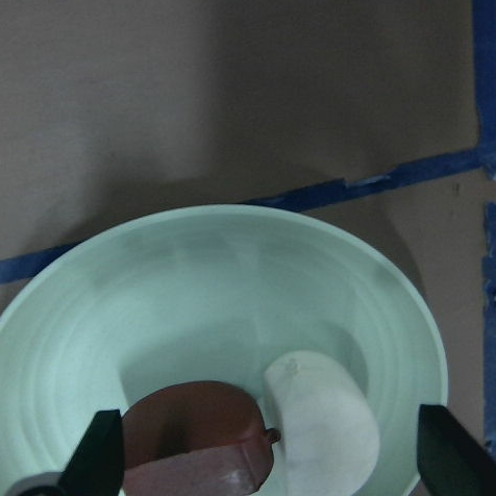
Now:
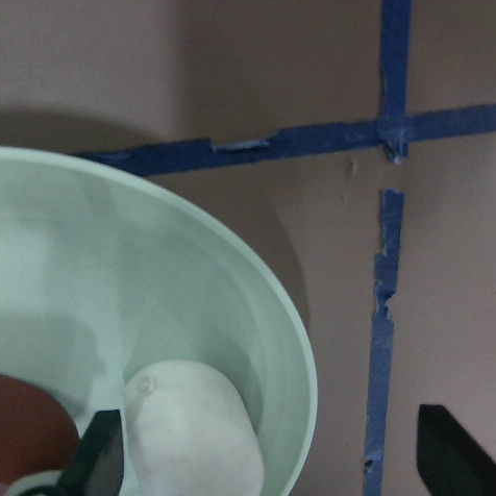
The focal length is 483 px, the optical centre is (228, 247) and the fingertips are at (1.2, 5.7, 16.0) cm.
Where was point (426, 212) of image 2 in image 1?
out of view
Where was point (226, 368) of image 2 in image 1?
[347, 358]
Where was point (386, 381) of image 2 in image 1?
out of view
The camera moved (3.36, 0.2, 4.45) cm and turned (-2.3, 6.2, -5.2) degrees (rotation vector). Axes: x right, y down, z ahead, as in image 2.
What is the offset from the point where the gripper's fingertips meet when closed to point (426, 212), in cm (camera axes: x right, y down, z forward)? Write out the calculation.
In image 1: out of view, so can't triangulate
Depth ≈ 17.9 cm
Right of the camera = (x - centre x) * depth / focal length = (426 - 228) * 17.9 / 483 = 7.3 cm
Down from the camera = (y - centre y) * depth / focal length = (212 - 247) * 17.9 / 483 = -1.3 cm
Offset = (right, down, depth) - fingertips = (7.3, -1.3, 17.9) - (1.2, 5.7, 16.0) = (6.1, -7.0, 1.9) cm
Would closing now pinch that exact spot? no
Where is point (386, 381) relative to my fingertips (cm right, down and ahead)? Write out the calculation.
In image 1: out of view, so can't triangulate
Depth ≈ 21.0 cm
Right of the camera = (x - centre x) * depth / focal length = (386 - 228) * 21.0 / 483 = 6.9 cm
Down from the camera = (y - centre y) * depth / focal length = (381 - 247) * 21.0 / 483 = 5.8 cm
Offset = (right, down, depth) - fingertips = (6.9, 5.8, 21.0) - (1.2, 5.7, 16.0) = (5.7, 0.1, 5.0) cm
Would closing now pinch that exact spot? no
